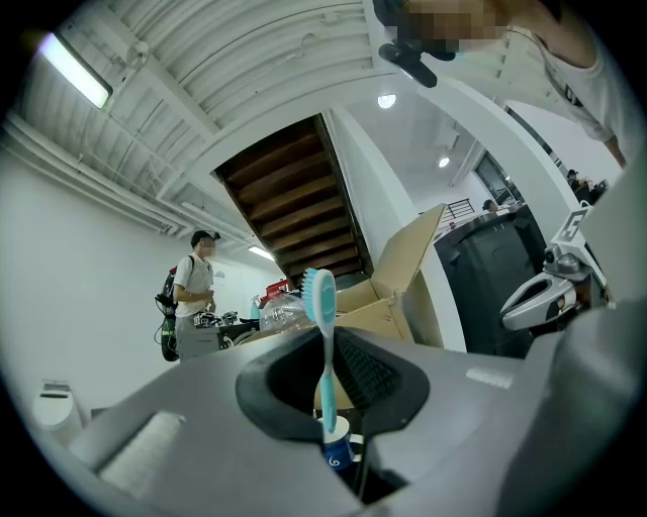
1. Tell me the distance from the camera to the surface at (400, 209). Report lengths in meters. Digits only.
0.63
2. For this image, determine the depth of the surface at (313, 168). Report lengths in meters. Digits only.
1.48
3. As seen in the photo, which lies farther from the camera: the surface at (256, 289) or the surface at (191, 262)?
surface at (256, 289)
